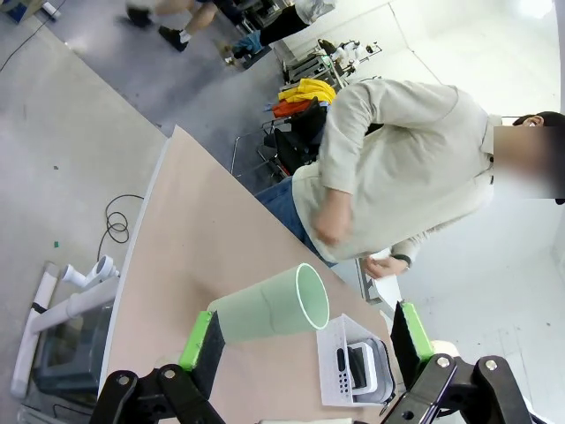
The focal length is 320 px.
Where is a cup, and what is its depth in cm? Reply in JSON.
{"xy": [269, 305], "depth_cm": 38.5}
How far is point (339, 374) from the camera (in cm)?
64.0
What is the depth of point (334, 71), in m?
4.500
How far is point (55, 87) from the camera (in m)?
1.161
